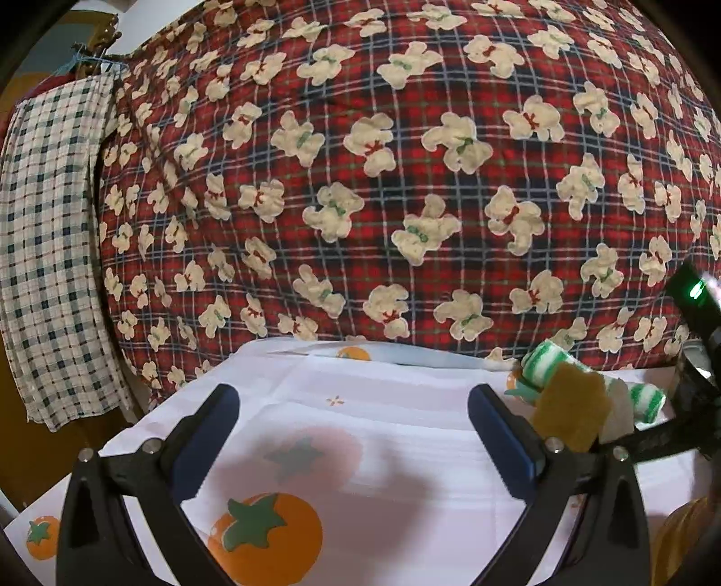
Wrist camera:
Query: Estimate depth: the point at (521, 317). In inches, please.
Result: Looks like 11.7 inches.
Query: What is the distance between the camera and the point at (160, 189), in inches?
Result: 17.4 inches or so.
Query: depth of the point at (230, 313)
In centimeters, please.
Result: I'd say 46.9 centimeters.
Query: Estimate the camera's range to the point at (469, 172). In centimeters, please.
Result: I'd say 24.9 centimeters.
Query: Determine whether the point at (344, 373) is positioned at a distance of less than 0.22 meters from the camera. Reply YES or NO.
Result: NO.
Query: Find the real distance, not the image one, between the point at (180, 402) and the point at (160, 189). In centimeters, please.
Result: Around 45.0 centimeters, point to point.
